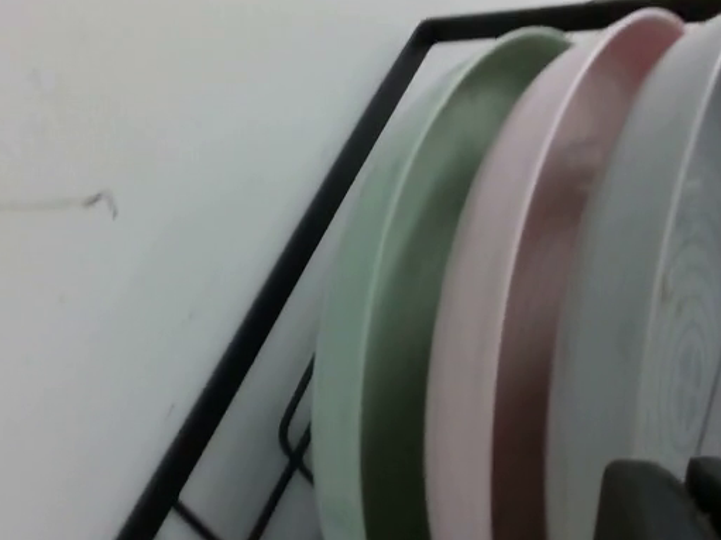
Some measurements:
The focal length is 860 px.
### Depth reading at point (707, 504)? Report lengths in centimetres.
around 10.2cm

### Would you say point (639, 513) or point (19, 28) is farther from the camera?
point (19, 28)

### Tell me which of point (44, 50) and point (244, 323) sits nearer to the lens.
point (44, 50)

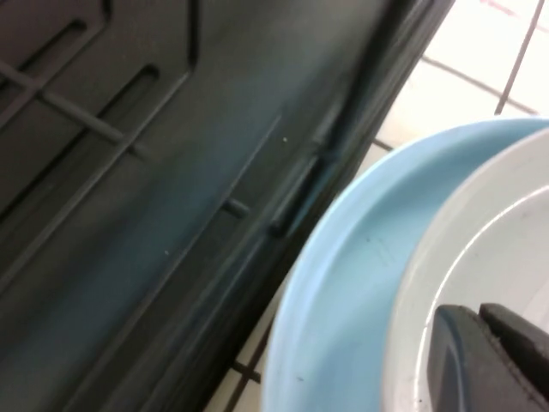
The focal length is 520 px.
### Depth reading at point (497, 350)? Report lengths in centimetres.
around 9.2cm

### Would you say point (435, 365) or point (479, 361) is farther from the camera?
point (435, 365)

